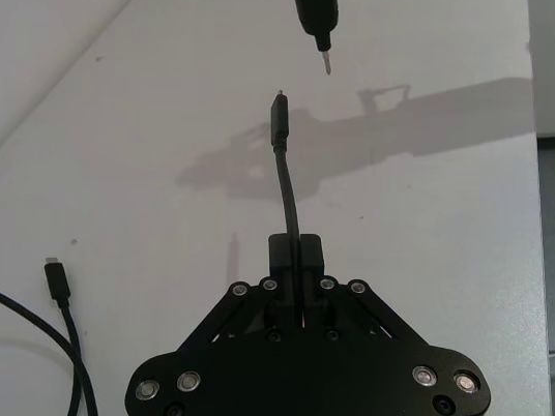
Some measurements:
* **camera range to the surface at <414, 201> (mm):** 259
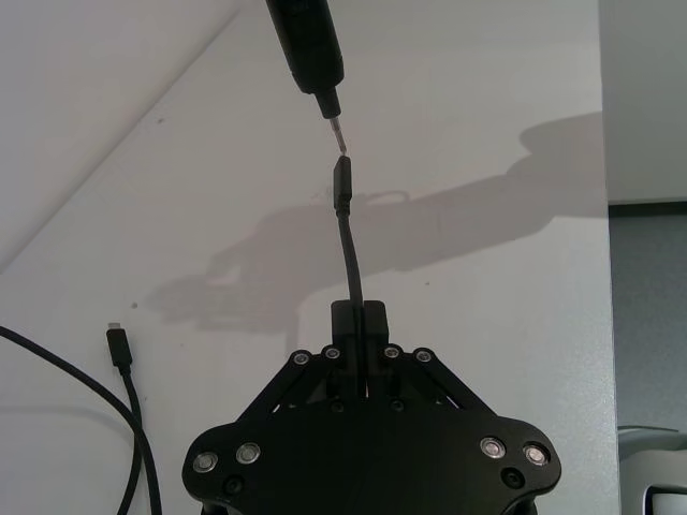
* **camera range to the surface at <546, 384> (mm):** 218
